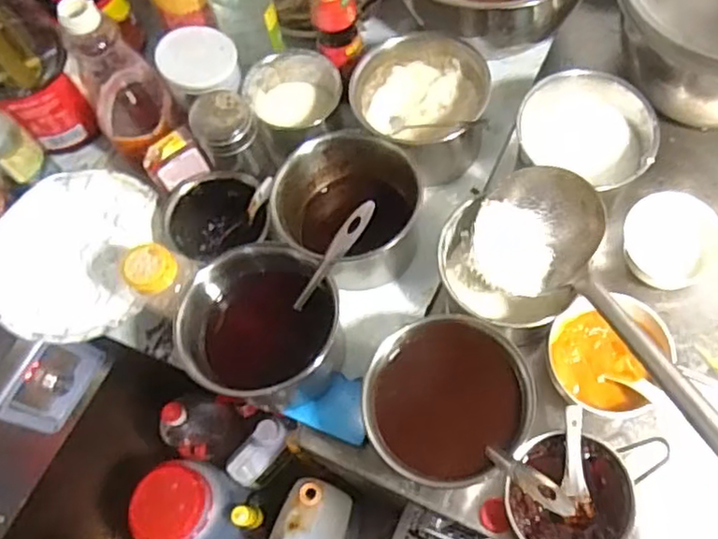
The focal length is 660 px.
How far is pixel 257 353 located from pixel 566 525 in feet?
1.205

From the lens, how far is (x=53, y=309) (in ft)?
2.514

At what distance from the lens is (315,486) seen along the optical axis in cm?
120.1

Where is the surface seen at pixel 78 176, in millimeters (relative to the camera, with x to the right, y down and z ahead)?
(-317, -106, 817)

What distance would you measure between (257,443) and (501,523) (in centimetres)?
83.2

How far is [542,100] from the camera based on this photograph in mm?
715

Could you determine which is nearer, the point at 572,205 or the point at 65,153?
the point at 572,205

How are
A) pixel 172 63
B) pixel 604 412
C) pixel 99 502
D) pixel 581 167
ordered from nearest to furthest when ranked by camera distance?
pixel 604 412, pixel 581 167, pixel 172 63, pixel 99 502

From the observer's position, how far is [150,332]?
0.792 m

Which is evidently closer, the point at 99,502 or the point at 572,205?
the point at 572,205

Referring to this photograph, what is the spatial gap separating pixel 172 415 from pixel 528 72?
863mm

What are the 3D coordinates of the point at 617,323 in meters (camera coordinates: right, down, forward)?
(0.227, 0.047, 0.548)

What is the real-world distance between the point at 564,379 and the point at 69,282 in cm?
54.9

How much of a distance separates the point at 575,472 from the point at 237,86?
57.9 cm

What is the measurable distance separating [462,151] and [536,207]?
154mm

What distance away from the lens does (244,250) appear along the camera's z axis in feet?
2.148

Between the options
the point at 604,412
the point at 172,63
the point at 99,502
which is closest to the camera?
the point at 604,412

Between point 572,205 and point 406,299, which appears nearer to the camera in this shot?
point 572,205

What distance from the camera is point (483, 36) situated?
2.724ft

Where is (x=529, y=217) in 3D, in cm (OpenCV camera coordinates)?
(17.9, -5.3, 66.7)

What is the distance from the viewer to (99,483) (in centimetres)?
155.3

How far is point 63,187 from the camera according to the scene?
808mm

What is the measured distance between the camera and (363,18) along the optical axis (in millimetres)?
861
